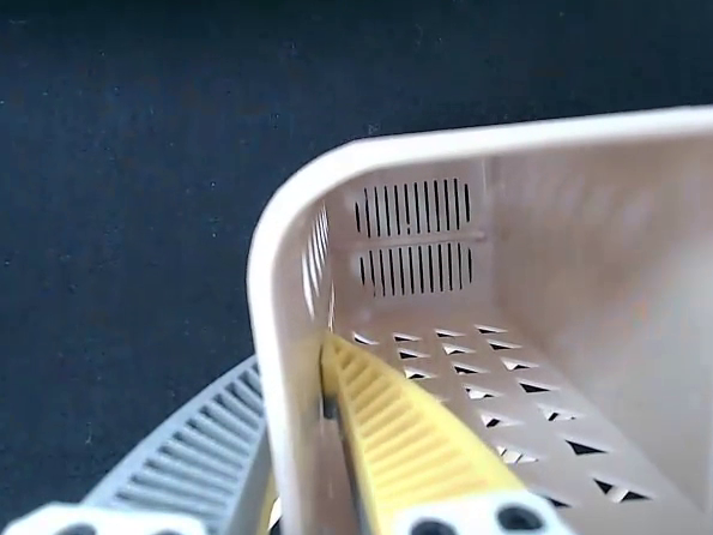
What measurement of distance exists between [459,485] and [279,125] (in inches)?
9.16

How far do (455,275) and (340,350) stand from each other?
0.160 m

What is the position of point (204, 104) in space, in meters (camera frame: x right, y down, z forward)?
(-0.078, -0.084, 0.278)

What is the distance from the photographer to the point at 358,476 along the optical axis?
0.090m

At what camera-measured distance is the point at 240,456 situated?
0.089 metres

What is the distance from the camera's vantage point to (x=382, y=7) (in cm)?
27.8

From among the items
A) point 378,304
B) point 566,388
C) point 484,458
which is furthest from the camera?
point 378,304

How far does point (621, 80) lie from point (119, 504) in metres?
0.299

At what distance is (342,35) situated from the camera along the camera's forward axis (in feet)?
0.913

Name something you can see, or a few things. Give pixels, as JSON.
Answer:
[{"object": "basket", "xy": [594, 256]}]

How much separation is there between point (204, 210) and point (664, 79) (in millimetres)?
248

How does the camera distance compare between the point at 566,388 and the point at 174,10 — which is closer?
the point at 566,388

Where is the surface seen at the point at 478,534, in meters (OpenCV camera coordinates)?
(0.016, 0.035, 0.072)

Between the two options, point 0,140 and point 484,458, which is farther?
point 0,140

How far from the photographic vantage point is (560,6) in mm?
281

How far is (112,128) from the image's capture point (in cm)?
27.8

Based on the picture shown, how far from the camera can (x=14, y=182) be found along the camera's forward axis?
27.8 centimetres

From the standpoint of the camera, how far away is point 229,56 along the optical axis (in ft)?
0.906
